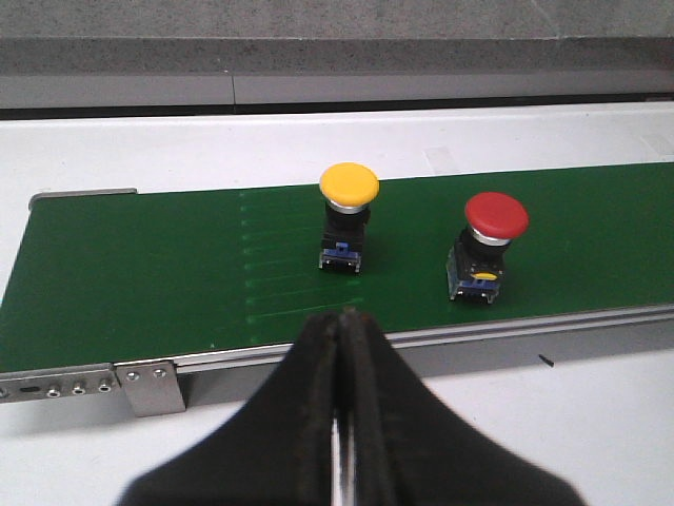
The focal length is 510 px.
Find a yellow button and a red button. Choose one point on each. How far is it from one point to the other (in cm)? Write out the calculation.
Yellow button: at (350, 183), depth ≈ 32.5 cm
Red button: at (495, 213), depth ≈ 31.7 cm
Offset in the image plane ≈ 9.1 cm
Depth offset = 32.5 - 31.7 = 0.8 cm
Distance = √(offset in the image plane² + depth offset²) = √(9.1² + 0.8²) = 9.1 cm
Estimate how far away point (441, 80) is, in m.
0.619
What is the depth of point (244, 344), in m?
0.325
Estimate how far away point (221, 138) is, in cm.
57.5
